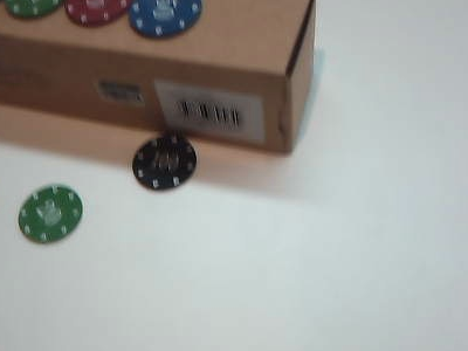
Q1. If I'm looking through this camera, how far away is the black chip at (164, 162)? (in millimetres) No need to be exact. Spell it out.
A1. Three hundred eighteen millimetres.

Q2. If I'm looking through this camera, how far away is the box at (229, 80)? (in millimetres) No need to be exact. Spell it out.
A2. Two hundred sixty-five millimetres.

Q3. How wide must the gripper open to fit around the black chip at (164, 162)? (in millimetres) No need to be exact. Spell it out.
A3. Thirty-eight millimetres.

